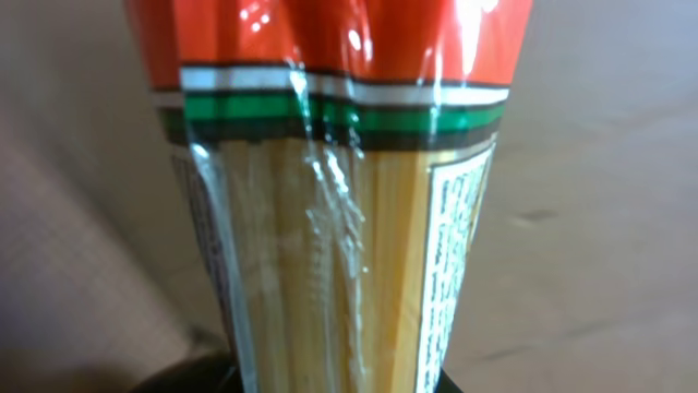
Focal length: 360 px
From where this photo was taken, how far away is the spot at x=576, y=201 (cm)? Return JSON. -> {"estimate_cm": 18.9}
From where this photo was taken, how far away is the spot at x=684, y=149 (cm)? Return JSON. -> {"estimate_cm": 17.4}
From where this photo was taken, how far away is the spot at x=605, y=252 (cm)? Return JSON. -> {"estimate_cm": 20.1}
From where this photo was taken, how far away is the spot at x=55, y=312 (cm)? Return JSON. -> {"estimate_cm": 15.8}
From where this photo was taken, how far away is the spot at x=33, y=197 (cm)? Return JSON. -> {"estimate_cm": 16.7}
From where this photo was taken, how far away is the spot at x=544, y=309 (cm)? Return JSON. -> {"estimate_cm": 22.0}
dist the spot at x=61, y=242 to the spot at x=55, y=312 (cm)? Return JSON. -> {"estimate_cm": 3.4}
